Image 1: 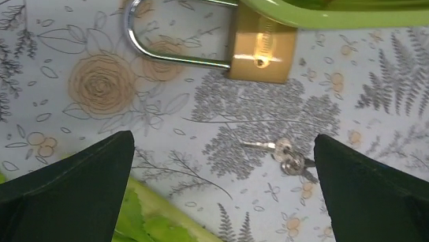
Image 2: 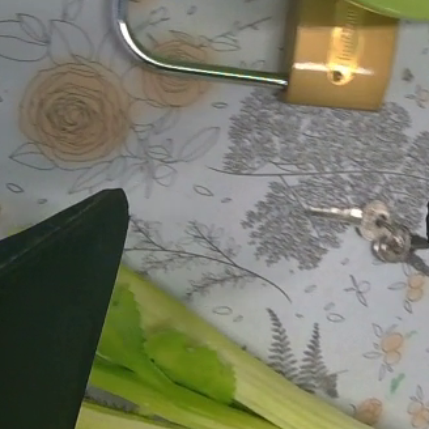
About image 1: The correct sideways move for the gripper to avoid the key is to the left.
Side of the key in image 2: right.
